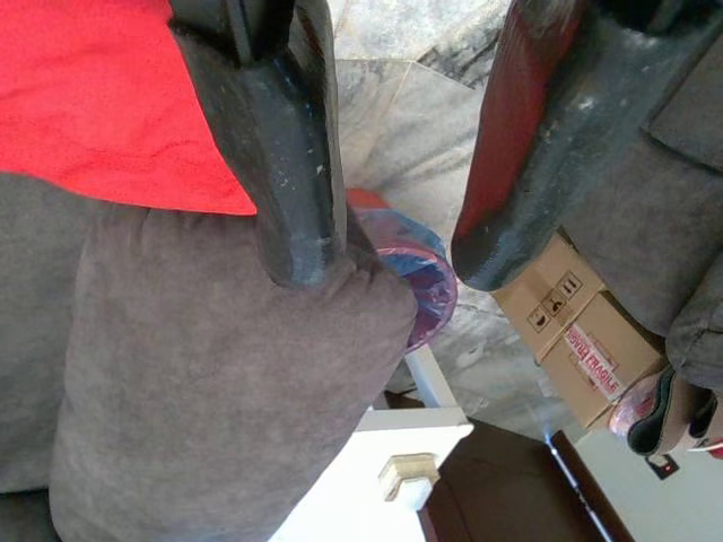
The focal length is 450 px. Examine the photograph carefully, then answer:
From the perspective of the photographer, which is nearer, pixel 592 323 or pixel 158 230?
pixel 158 230

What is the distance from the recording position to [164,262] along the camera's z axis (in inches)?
12.15

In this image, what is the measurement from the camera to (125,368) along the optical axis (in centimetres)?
34.5

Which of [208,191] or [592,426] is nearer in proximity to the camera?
[208,191]

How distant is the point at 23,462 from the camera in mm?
541

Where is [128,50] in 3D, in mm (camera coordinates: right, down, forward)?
(-126, -120, 235)

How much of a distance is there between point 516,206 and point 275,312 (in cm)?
26.8

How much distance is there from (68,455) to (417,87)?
0.759 meters

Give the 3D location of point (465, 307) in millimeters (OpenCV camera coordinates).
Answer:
(281, 89, 1247)

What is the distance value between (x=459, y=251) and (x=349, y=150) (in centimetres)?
80.3

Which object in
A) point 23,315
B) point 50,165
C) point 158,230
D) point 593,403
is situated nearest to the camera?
point 50,165

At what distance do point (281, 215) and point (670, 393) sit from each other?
0.887 m

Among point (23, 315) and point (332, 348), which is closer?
point (332, 348)

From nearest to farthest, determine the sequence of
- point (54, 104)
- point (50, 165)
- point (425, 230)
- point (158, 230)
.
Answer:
point (54, 104)
point (50, 165)
point (158, 230)
point (425, 230)

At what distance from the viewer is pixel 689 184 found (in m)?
0.650

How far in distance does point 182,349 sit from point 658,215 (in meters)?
0.697

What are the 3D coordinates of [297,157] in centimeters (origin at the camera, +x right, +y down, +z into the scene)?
(-0.9, -1.6, 6.1)

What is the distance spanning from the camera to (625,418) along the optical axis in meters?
0.859

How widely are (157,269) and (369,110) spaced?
61.3cm

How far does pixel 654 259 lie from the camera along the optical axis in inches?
26.44

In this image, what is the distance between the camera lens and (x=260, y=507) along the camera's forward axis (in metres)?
0.464

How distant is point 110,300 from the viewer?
0.327m

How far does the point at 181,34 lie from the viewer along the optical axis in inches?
2.11
